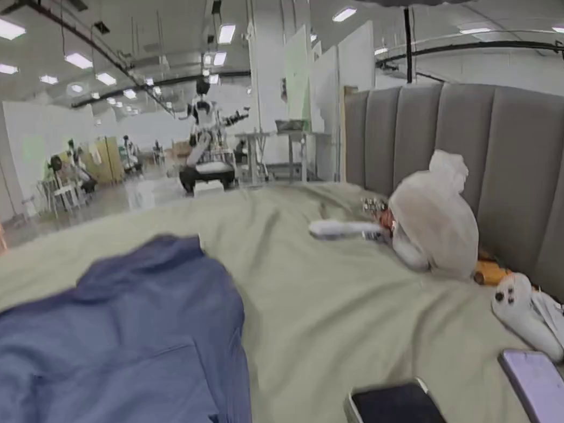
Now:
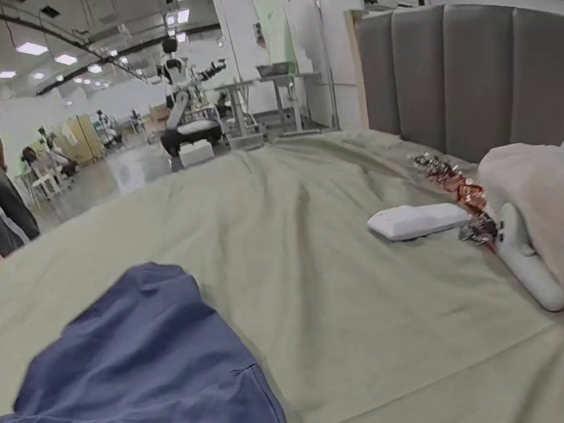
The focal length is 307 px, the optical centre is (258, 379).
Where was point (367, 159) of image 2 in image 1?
[326, 198]
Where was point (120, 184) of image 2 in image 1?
[132, 208]
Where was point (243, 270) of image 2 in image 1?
[228, 244]
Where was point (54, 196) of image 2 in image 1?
[72, 208]
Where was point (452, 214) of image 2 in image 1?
[367, 227]
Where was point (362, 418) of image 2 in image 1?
[273, 291]
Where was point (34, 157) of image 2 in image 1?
[59, 167]
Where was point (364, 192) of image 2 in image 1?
[315, 215]
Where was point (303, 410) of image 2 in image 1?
[244, 287]
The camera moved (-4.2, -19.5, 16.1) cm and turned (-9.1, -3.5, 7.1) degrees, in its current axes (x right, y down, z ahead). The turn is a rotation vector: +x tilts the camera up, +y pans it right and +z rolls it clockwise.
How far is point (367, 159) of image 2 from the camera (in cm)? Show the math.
In image 1: (326, 198)
Lens distortion: too large to triangulate
Estimated depth ≈ 44.4 cm
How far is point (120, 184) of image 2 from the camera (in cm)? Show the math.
In image 1: (132, 208)
Lens distortion: too large to triangulate
Estimated depth ≈ 287.5 cm
